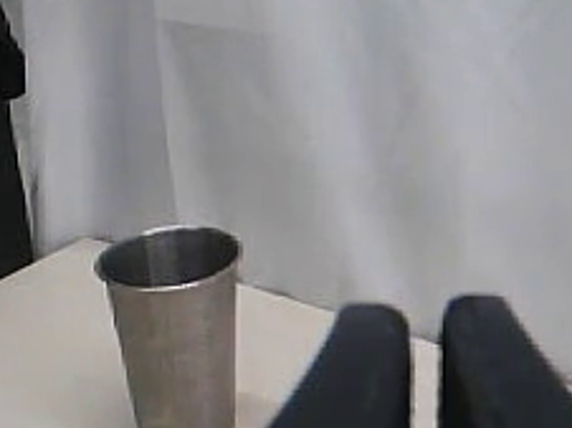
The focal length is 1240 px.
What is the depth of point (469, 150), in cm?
86.1
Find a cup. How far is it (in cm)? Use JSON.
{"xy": [173, 340], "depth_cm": 77.7}
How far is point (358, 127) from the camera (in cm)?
91.9
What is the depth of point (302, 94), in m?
0.944
